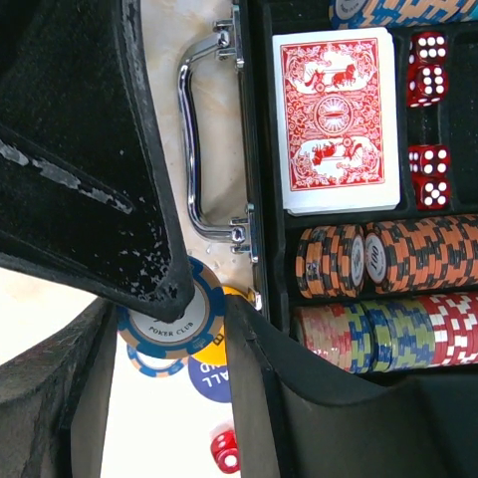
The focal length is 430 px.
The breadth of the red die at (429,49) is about 2.0 centimeters.
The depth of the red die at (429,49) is 23.0 centimeters.
